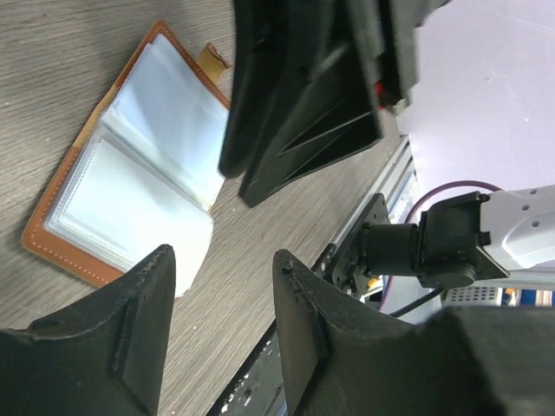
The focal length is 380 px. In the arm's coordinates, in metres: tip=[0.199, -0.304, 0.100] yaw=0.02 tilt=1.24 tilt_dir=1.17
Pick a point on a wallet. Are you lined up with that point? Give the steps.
Wallet: at (127, 199)
Where the gripper would land if lowered vertically: (116, 259)
Offset right in the picture ≈ 0.005 m
Offset up in the picture ≈ 0.033 m
Picture right, in the arm's axes = (cos(yaw), sin(yaw)) = (cos(0.02), sin(0.02)) = (1.000, 0.020)
Picture up, in the arm's axes = (-sin(yaw), cos(yaw)) = (-0.020, 1.000)
Move = offset right × picture right + offset up × picture up = 0.005 × (1.000, 0.020) + 0.033 × (-0.020, 1.000) = (0.004, 0.033) m
Goal = tip + move = (0.199, -0.304) + (0.004, 0.033) = (0.203, -0.271) m
Length of the move = √(0.004² + 0.033²) = 0.033 m
Lined up (within 0.02 m)? 0.033 ≥ 0.02, so no
